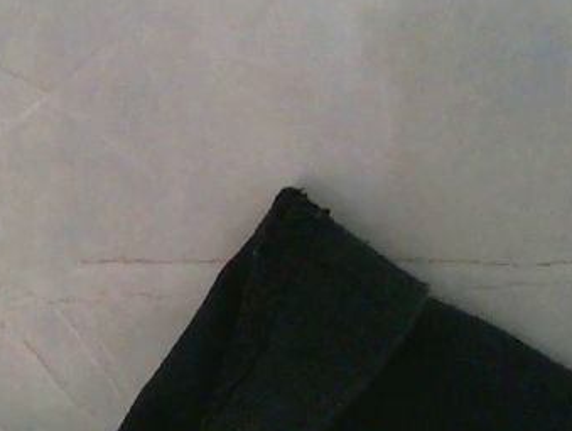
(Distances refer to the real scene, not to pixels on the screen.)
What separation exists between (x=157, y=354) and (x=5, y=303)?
0.031m

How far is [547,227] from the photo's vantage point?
0.304 feet

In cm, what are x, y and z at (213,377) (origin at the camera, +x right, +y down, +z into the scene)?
(-1.0, 2.3, 9.4)

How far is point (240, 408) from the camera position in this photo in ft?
0.270

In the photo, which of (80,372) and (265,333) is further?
(80,372)

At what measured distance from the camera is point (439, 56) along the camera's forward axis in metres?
0.091

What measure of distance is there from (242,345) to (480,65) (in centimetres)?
4.8

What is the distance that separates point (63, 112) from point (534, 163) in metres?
0.070

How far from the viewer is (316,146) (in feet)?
0.317

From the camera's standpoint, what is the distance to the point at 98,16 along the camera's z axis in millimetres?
99

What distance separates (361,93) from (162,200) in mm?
34

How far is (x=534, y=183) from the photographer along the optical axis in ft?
0.301

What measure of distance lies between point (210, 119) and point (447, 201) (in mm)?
36

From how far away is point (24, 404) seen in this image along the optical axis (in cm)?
11.9

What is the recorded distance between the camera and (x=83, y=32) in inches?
3.96

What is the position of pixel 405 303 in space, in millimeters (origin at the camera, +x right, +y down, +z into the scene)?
(15, 11, 89)

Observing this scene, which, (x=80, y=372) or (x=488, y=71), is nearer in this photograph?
(x=488, y=71)

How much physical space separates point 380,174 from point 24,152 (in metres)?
0.058

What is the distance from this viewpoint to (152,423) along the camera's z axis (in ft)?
0.306

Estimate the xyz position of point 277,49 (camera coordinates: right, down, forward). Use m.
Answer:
(-0.001, -0.023, 0.095)
